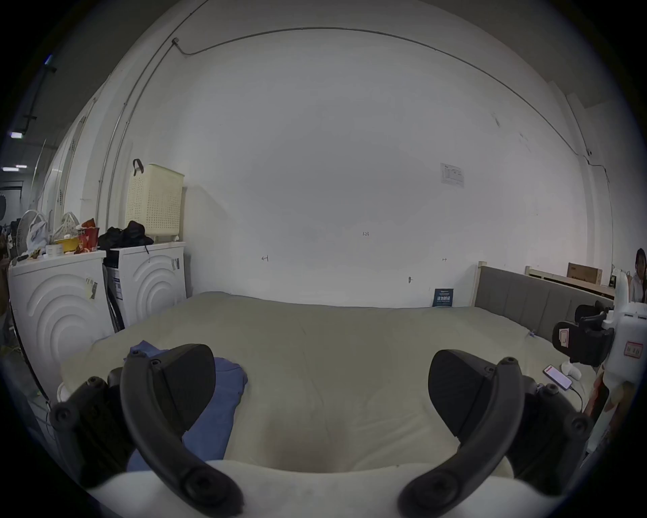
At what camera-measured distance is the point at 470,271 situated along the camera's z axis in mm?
1209

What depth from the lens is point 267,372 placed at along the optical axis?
1.646 ft

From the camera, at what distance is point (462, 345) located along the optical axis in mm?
644

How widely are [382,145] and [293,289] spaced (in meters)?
1.167

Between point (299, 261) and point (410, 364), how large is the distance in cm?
87.9

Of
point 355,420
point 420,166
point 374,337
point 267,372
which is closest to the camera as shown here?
point 355,420

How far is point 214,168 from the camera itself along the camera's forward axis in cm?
116.2

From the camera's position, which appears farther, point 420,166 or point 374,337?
point 420,166

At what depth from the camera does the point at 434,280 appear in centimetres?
122.2

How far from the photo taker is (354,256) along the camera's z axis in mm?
1213

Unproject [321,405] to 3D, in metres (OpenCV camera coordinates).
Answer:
(-0.006, 0.369, 0.394)

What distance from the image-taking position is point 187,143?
44.67 inches

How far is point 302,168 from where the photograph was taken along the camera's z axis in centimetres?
116.0

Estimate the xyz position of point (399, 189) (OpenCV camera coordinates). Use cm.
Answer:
(50.7, -47.1, 116.4)

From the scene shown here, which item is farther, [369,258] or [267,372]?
[369,258]

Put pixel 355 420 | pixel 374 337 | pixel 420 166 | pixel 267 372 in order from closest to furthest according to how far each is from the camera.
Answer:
pixel 355 420, pixel 267 372, pixel 374 337, pixel 420 166

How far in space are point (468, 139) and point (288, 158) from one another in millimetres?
1502

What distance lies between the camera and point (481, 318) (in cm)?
87.6

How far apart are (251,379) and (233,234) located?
3.295ft

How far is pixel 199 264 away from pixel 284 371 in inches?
44.25

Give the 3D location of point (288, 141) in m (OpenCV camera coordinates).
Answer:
(-0.240, -0.812, 1.140)

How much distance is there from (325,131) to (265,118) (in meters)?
0.469

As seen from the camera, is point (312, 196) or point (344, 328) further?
point (312, 196)
